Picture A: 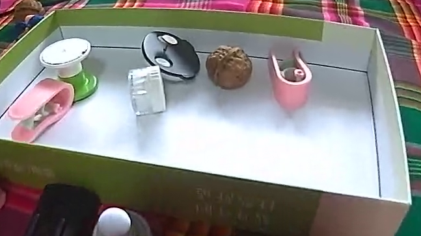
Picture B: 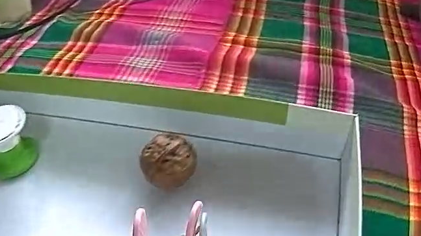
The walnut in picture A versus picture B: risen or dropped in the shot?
Risen
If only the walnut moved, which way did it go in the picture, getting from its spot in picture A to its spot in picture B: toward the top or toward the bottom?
Toward the bottom
